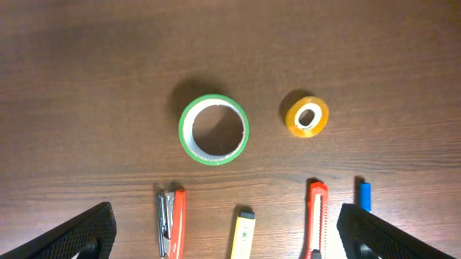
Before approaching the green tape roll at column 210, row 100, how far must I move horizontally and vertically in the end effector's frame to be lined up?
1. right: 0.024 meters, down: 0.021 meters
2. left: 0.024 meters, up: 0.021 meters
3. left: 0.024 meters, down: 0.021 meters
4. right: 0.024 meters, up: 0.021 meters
3
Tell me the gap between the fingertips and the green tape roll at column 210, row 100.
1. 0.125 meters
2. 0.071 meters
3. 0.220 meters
3
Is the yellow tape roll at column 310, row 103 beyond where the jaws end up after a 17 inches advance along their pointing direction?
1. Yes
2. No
2
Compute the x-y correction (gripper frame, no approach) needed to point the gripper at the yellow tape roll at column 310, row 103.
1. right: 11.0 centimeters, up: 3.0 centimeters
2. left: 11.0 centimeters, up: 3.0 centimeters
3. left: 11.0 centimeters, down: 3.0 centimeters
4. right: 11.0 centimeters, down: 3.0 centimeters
4
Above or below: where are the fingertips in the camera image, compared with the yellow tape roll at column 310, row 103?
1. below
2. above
1
